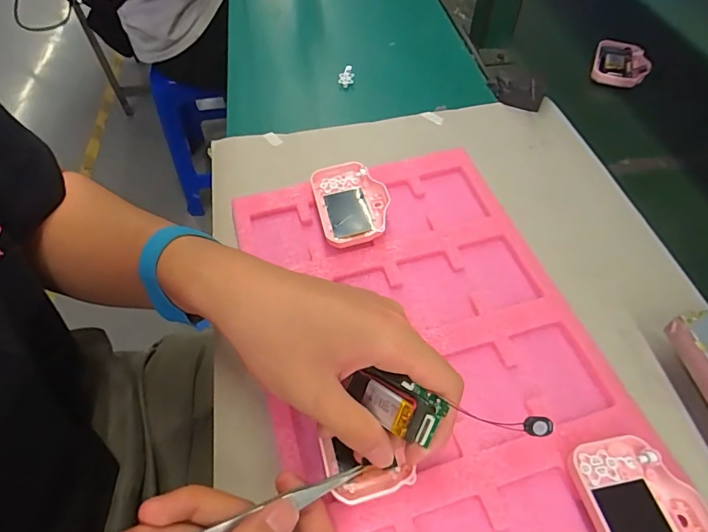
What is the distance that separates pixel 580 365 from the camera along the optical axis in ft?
0.977

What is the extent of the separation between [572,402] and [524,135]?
0.285 m

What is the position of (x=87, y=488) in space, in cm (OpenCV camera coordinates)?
(-21.5, 18.0, 34.6)

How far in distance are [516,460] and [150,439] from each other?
321 millimetres

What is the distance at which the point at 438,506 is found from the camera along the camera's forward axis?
0.824 feet

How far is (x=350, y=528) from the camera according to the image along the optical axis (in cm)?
24.5

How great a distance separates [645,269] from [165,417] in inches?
17.49

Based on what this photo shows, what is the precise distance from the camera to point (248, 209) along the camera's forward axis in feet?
1.257

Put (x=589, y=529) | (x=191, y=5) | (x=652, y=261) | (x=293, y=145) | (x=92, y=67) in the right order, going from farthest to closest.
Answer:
(x=92, y=67)
(x=191, y=5)
(x=293, y=145)
(x=652, y=261)
(x=589, y=529)

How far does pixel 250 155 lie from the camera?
1.480 feet

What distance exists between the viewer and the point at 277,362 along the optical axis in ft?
0.721

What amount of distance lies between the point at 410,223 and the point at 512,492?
0.215 metres

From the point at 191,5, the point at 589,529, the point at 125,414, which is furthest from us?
the point at 191,5

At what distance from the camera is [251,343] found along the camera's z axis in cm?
22.2

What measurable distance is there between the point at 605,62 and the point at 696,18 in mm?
339

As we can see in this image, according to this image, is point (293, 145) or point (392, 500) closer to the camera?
point (392, 500)

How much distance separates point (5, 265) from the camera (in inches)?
10.45

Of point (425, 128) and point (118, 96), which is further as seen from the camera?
point (118, 96)

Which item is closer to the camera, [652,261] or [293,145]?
[652,261]

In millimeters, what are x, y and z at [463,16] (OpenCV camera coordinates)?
(150, -342, 588)

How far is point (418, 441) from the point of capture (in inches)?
8.96

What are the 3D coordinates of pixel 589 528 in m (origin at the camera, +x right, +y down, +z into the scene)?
(0.135, 0.151, 0.246)

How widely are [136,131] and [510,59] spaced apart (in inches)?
63.44
